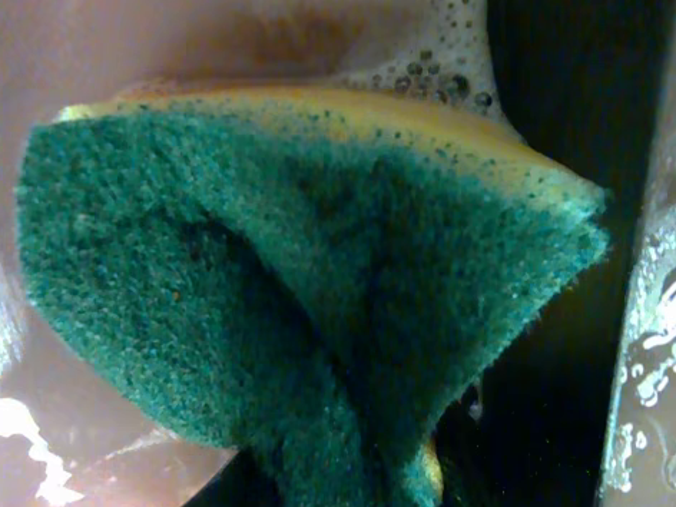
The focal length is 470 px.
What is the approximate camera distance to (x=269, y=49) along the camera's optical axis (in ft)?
0.252

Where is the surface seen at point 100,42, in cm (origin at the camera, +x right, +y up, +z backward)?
(-3.7, 3.3, -7.6)

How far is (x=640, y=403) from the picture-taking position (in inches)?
4.30

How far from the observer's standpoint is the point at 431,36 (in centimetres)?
7.4

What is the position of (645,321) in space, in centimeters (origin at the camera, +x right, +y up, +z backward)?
(7.0, -1.6, -10.1)

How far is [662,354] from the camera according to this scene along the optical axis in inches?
4.11

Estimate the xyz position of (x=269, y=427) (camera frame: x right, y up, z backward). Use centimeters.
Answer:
(-1.0, -2.6, -7.1)

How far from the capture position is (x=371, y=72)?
7.6 cm

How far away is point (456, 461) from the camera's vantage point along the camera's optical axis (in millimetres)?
66

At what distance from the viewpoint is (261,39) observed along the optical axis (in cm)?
7.6

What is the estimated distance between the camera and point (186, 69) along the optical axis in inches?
3.01

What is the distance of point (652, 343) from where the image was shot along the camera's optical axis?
0.103 metres
